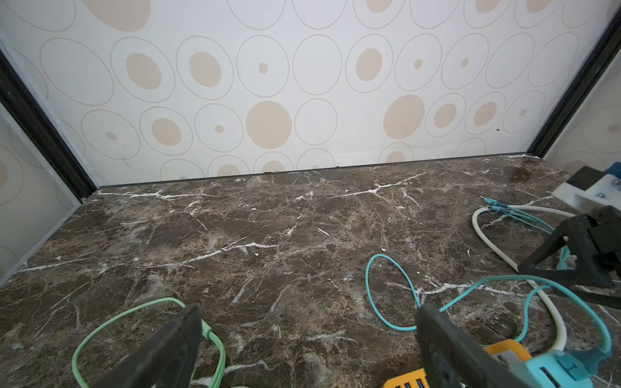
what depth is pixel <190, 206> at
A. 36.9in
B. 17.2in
B. 17.2in

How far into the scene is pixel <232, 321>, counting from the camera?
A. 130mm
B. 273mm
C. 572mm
B. 273mm

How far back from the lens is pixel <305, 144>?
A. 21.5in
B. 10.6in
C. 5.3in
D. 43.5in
A. 21.5in

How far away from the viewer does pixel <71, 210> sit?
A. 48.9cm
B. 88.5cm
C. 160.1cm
A. 48.9cm

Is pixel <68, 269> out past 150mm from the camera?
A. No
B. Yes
B. Yes

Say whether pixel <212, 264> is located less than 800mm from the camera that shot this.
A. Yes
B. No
A. Yes

